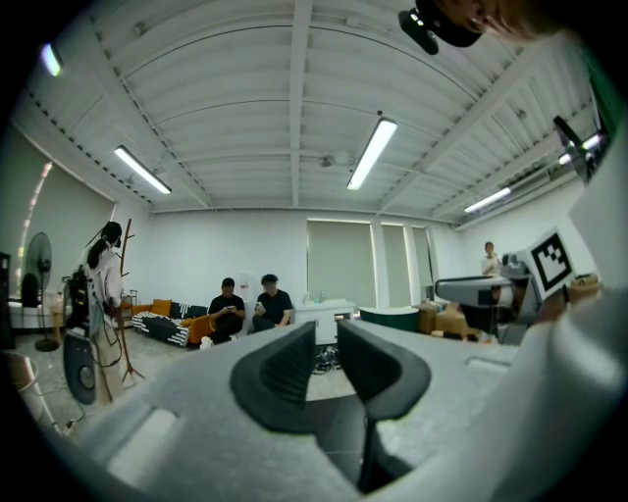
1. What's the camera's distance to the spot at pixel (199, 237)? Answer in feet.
8.6 ft
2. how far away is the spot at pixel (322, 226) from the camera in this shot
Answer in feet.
10.5 ft
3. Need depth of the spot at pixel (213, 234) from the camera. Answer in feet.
8.8 ft
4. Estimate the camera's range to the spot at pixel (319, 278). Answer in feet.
9.7 ft
